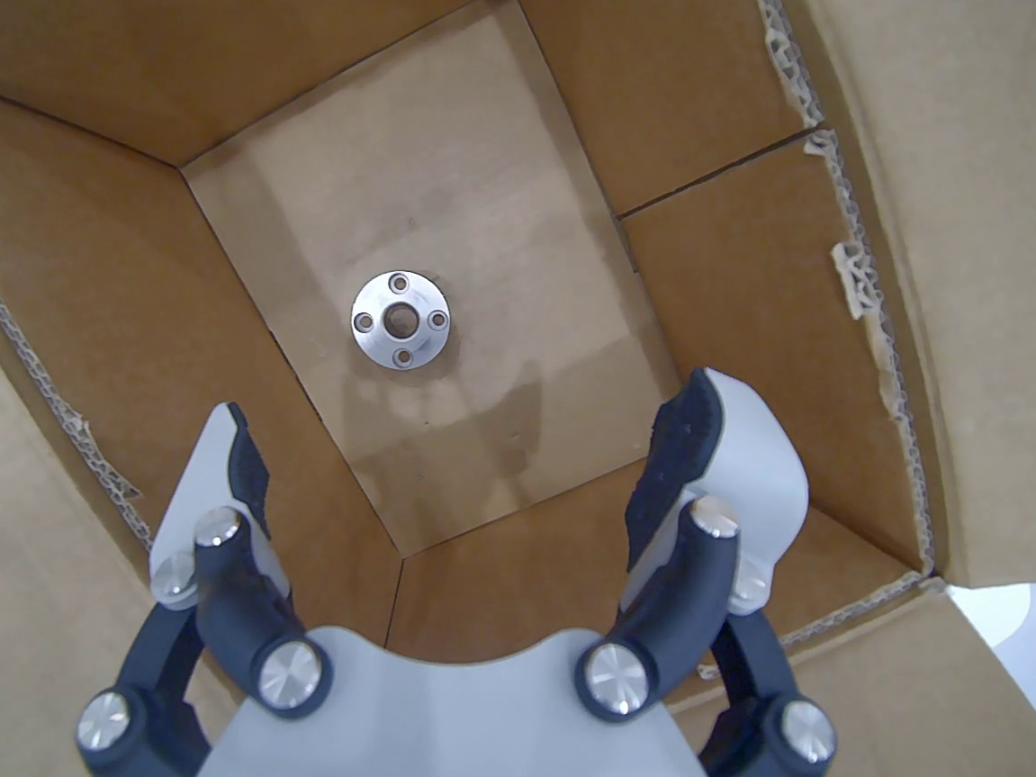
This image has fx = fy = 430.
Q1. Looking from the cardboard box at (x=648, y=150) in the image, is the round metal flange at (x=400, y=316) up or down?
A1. down

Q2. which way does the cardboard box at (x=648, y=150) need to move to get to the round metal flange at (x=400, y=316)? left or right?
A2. left

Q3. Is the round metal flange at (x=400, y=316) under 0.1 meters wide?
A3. yes

